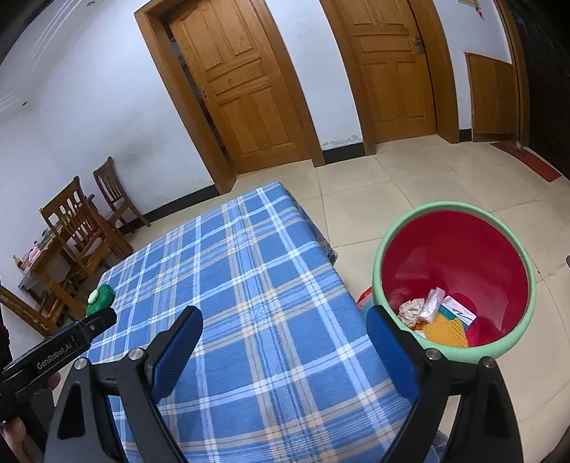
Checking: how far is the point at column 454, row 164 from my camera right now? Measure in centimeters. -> 125.1 cm
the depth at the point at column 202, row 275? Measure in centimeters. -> 32.4 cm
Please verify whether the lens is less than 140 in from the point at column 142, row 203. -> yes
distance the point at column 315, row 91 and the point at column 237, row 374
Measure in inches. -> 67.3 in
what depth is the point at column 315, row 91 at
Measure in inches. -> 55.2 in
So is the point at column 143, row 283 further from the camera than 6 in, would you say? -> yes
